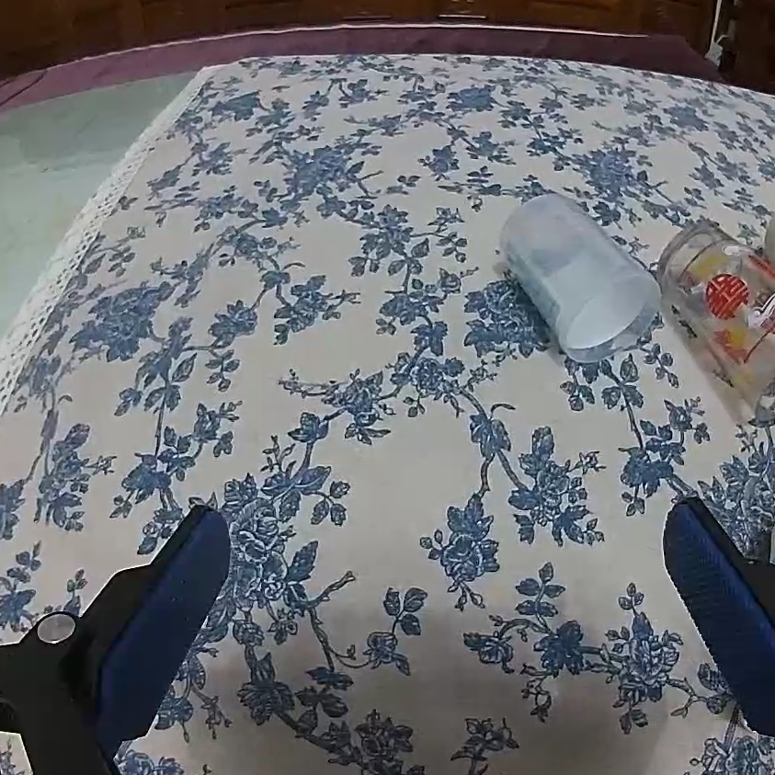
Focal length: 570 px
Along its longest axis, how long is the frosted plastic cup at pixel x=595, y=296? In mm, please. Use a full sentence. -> The true length of the frosted plastic cup at pixel x=595, y=296, not its pixel size, is 99 mm.
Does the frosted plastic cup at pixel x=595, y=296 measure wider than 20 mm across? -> yes
